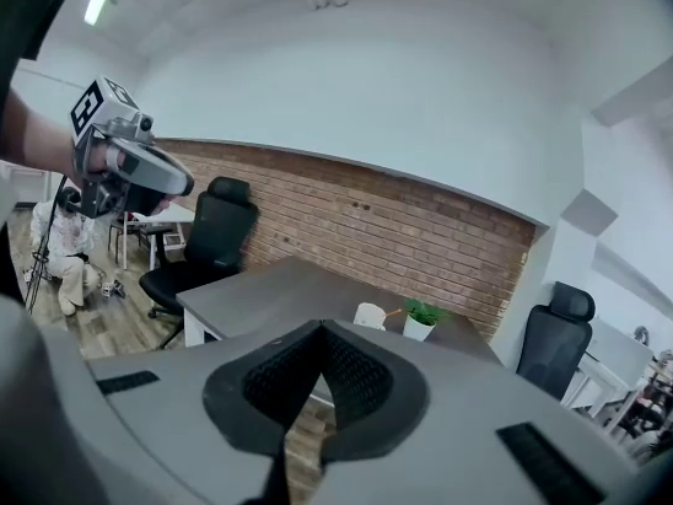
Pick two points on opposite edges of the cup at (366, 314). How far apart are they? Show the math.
Physical span ≈ 9.8 cm
Endpoints: (356, 312), (385, 319)
Apparent span = √((385 - 356)² + (319 - 312)²) = 30 px
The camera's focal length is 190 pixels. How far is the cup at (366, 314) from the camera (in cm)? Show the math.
Distance from the camera = focal length × physical span / apparent span = 190 × 9.8 / 30 = 62.1 cm
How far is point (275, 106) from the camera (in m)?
1.062
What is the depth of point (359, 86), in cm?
90.3
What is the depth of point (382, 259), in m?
1.045
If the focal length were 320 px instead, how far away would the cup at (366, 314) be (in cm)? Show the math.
Distance from the camera = focal length × physical span / apparent span = 320 × 9.8 / 30 = 104.5 cm
